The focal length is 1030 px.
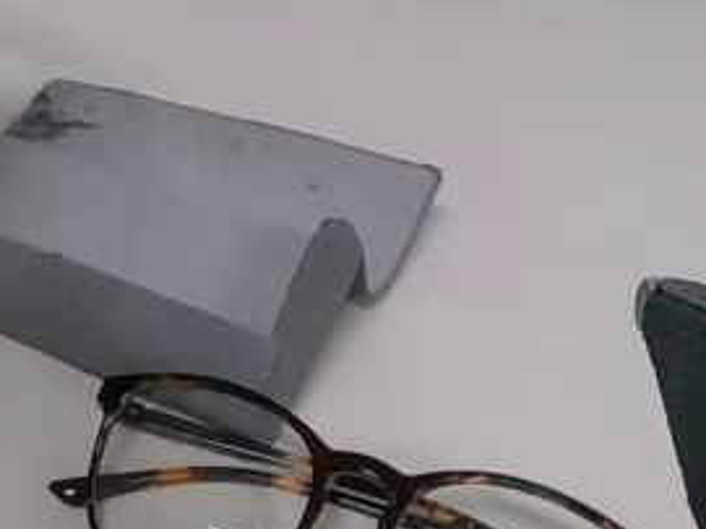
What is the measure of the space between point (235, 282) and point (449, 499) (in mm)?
83

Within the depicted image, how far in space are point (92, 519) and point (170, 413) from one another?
3.7 centimetres

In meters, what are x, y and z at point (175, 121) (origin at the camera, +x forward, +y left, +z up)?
(0.345, 0.060, 0.049)

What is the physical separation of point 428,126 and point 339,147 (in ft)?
0.15

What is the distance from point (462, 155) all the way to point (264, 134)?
0.225 ft

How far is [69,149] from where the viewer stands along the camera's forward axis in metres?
0.33

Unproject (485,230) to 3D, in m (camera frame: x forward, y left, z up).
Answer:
(0.329, -0.040, 0.011)

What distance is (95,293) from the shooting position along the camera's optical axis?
247 millimetres

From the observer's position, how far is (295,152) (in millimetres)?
343

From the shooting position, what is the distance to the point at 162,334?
244 mm

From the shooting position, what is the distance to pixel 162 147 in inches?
13.25

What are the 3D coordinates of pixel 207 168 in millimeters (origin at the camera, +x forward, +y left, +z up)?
(332, 47, 31)

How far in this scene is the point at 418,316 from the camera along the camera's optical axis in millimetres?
291

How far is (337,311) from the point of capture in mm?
287

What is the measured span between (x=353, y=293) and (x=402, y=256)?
0.079 ft

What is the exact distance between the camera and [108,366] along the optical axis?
0.836ft

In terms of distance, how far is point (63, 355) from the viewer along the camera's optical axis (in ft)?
0.85
